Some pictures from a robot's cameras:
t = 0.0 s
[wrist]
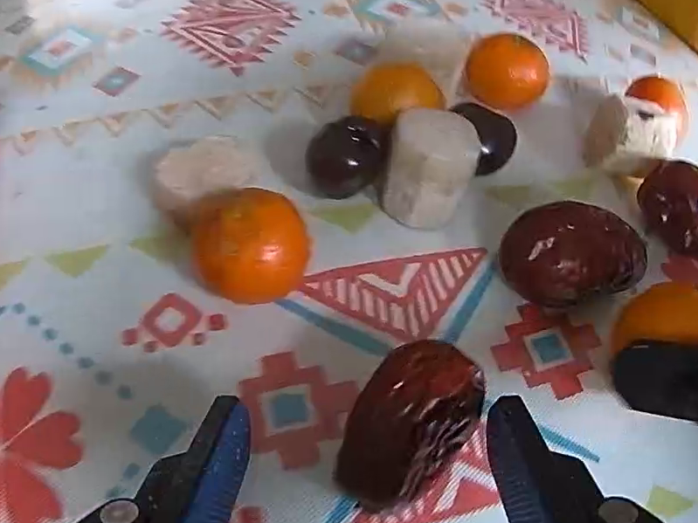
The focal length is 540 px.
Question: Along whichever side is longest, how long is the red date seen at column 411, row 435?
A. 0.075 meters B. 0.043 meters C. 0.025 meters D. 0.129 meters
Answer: B. 0.043 meters

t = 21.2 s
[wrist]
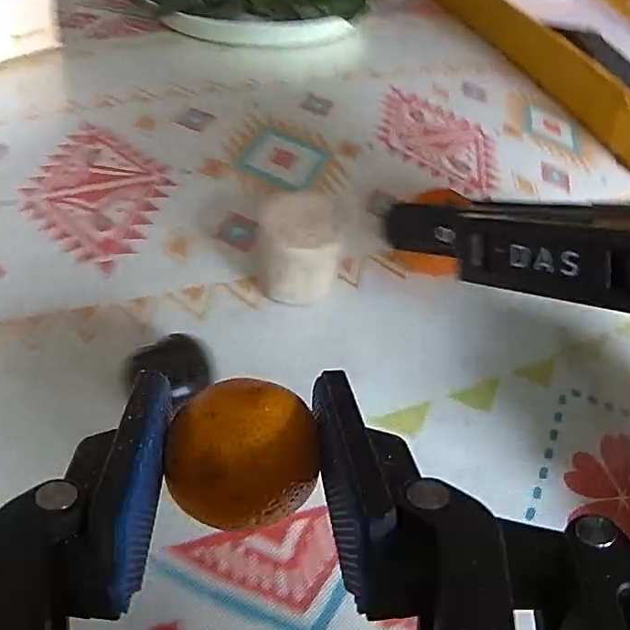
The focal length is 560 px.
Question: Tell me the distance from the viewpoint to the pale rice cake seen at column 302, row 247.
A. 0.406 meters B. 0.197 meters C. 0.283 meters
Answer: B. 0.197 meters

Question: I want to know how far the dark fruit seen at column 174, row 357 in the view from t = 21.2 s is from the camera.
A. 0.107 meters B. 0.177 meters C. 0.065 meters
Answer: B. 0.177 meters

